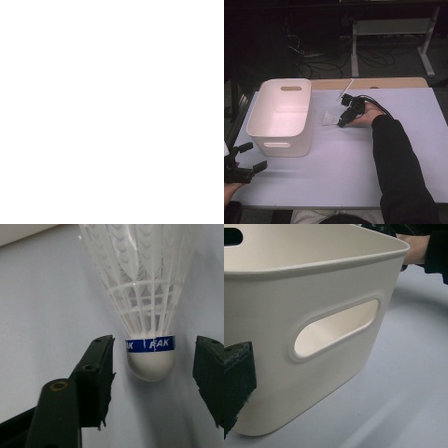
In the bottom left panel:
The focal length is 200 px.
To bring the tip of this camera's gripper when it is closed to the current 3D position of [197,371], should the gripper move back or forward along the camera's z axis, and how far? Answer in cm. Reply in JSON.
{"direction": "back", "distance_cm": 2.5}

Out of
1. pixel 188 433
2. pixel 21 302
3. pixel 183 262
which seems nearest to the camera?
pixel 183 262

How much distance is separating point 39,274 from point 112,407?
0.350ft

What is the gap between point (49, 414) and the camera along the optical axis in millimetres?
57

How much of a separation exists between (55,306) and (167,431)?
0.11 m

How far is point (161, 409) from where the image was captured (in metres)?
0.11

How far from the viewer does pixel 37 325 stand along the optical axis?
0.471ft

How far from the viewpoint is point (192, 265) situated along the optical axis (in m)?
0.12

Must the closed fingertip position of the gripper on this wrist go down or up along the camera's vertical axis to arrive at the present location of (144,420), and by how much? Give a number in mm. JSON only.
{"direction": "down", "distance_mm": 40}

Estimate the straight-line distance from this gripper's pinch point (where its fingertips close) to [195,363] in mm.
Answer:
29

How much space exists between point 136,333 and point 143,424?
0.06m

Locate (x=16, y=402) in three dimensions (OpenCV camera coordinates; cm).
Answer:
(-5.9, 4.2, 13.4)

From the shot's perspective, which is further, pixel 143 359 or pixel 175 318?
pixel 175 318

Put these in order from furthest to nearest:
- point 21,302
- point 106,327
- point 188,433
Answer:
1. point 21,302
2. point 106,327
3. point 188,433

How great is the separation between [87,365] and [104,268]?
0.04m

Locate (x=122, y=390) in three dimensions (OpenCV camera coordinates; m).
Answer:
(0.007, 0.032, 0.118)

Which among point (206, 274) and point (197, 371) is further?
point (206, 274)

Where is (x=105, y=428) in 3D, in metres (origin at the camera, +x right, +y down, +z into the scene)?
(-0.003, 0.053, 0.116)

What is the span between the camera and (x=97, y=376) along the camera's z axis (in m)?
0.07

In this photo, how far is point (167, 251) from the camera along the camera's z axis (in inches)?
3.03

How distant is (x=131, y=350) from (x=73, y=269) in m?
0.09

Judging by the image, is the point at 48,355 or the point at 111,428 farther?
the point at 48,355

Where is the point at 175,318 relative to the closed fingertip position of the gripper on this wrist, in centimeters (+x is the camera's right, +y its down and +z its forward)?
(1.8, -1.7, 0.9)

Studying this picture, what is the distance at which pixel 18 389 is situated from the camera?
13.6 centimetres

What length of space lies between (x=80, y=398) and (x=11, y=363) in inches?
3.52

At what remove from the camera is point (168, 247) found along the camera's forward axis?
7.7 centimetres

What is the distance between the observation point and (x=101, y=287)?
138 mm
